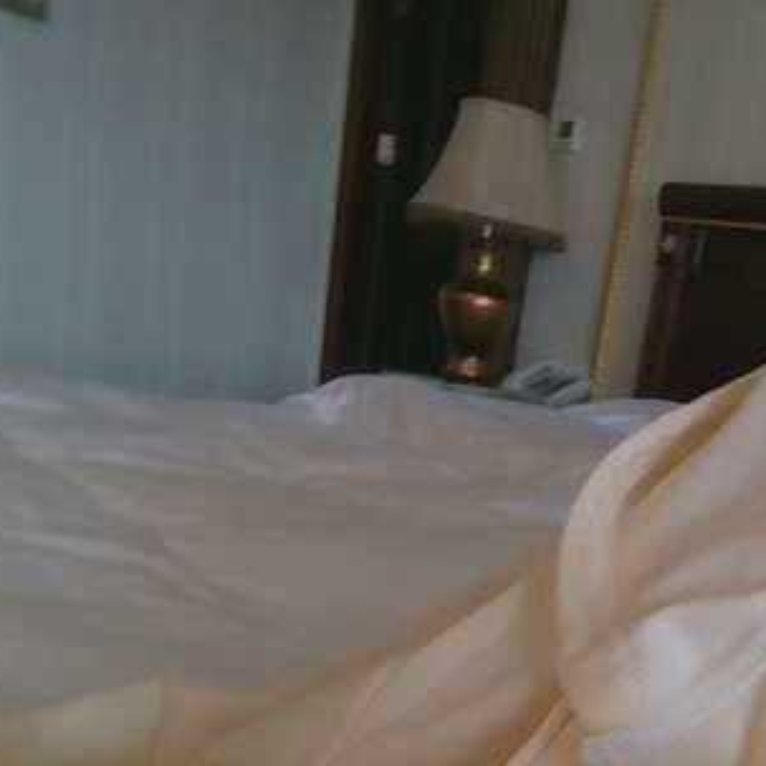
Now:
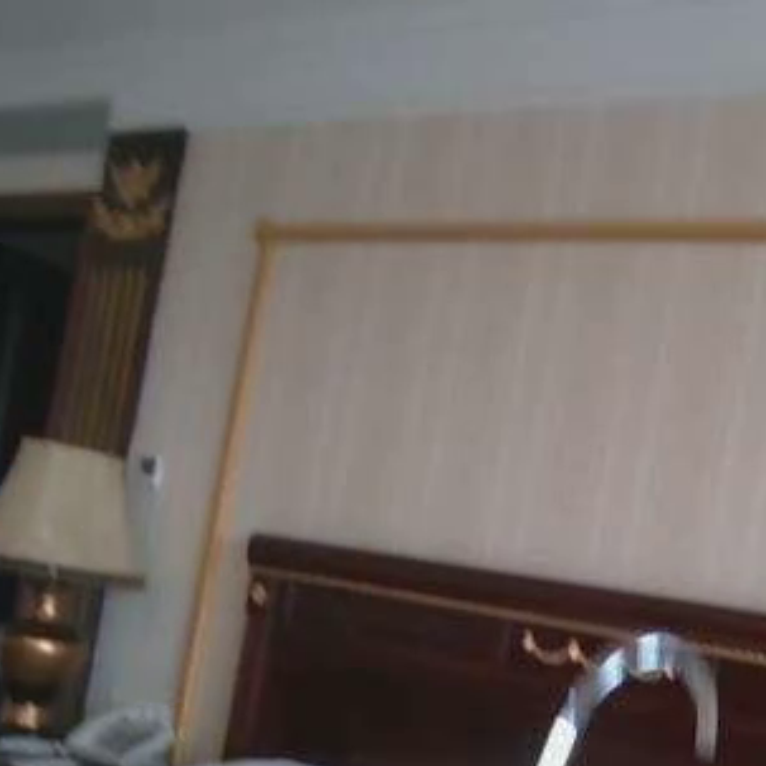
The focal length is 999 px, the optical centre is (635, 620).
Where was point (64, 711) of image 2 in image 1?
[498, 362]
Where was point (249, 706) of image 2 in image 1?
[659, 356]
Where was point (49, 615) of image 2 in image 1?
[485, 272]
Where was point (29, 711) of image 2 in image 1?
[470, 361]
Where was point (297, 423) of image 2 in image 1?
[710, 62]
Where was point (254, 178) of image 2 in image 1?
out of view
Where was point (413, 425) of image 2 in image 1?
out of view
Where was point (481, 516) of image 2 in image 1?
out of view
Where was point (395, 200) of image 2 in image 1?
out of view
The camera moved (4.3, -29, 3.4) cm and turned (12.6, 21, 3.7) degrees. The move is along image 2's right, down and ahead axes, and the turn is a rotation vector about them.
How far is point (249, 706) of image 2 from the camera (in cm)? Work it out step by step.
Match in image 1: (659, 356)
Lens distortion: small
Corrected for the turn = (659, 356) rotated by (-12.6, -21, -3.7) degrees = (272, 586)
Disparity in y = 586 − 706 = -120 px
Pixels from centre = 586 − 620 = -34 px
Depth = (focal length × move down − pixels from centre × move ahead) ÷ disparity = (999 × (-29) − (-34) × 3.4) ÷ (-120) = (-28971 − (-115.6)) ÷ (-120) = -28855.4 ÷ (-120) = 240.5 cm
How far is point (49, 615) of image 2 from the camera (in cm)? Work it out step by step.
Match in image 1: (485, 272)
Lens distortion: small
Corrected for the turn = (485, 272) rotated by (-12.6, -21, -3.7) degrees = (70, 500)
Disparity in y = 500 − 615 = -115 px
Pixels from centre = 500 − 620 = -120 px
Depth = (focal length × move down − pixels from centre × move ahead) ÷ disparity = (999 × (-29) − (-120) × 3.4) ÷ (-115) = (-28971 − (-408)) ÷ (-115) = -28563 ÷ (-115) = 248.4 cm
